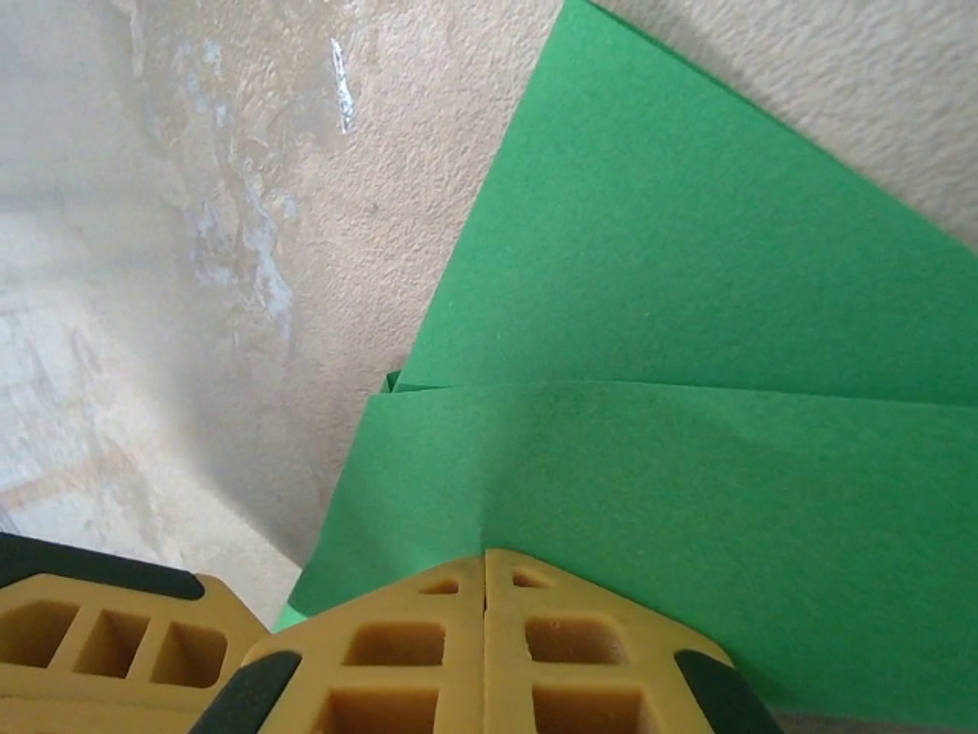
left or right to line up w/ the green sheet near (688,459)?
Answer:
Right
